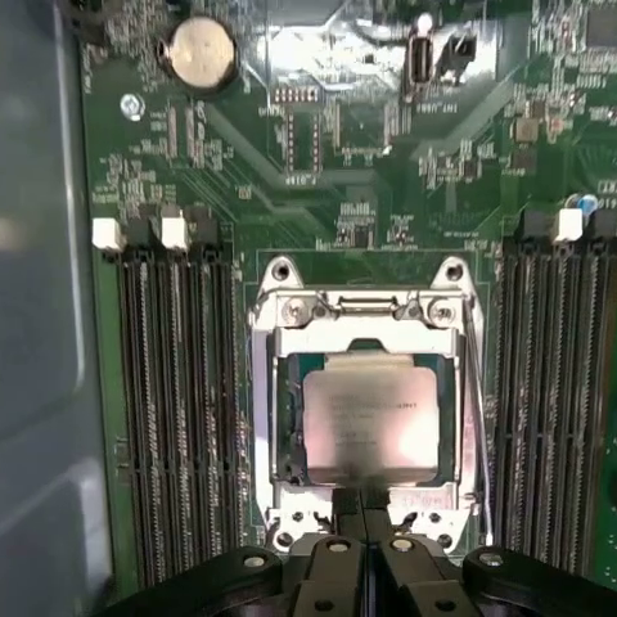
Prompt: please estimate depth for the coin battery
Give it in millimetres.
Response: The camera depth at the coin battery is 152 mm.

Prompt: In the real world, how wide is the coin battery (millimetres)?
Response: The true width of the coin battery is 21 mm.

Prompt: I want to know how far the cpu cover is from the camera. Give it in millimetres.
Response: Looking through the camera, the cpu cover is about 163 mm away.

